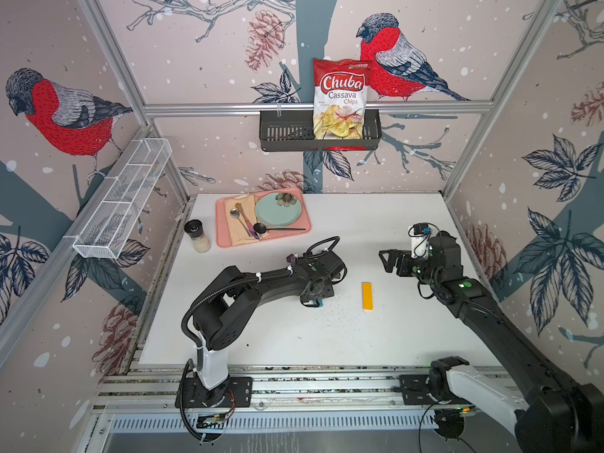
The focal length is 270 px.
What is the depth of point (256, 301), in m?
0.480
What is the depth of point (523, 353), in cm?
45.4
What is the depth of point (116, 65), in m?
0.816
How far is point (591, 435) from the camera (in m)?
0.391
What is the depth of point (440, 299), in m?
0.595
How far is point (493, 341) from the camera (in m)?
0.495
